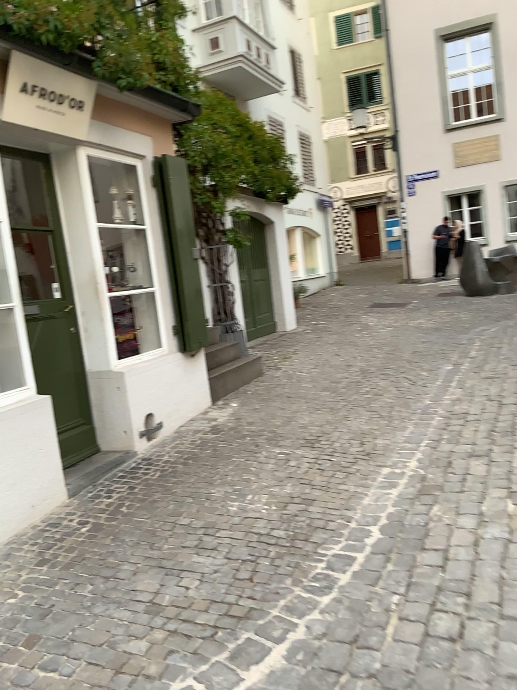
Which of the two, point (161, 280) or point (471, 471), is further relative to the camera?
point (161, 280)

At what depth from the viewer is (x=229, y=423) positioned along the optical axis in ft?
16.1

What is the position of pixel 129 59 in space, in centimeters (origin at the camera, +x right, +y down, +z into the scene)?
(-87, -190, 386)

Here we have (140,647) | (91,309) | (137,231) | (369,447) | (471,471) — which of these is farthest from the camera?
(137,231)

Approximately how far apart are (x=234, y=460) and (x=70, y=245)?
1.98m

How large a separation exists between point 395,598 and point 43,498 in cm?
220

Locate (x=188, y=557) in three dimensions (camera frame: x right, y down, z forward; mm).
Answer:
(-346, 1048, 2803)

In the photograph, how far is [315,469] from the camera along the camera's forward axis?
12.5 feet

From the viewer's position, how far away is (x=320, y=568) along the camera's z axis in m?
2.60

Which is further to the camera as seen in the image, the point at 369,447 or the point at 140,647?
the point at 369,447

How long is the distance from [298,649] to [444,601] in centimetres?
62

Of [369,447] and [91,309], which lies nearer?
[369,447]

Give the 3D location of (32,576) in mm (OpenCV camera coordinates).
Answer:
(-1099, 1130, 2779)

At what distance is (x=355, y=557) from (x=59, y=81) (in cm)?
337

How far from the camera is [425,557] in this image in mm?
2574

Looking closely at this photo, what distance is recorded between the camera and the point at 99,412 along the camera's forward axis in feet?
14.4

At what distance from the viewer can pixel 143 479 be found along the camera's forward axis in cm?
386

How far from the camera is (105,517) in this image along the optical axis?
11.0ft

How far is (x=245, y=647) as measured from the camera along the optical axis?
2119 millimetres

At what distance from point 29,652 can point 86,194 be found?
3.11 m

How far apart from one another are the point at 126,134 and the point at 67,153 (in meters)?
0.57

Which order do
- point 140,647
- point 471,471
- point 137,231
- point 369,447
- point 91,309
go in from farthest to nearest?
point 137,231 → point 91,309 → point 369,447 → point 471,471 → point 140,647

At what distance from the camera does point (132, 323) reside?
480 cm
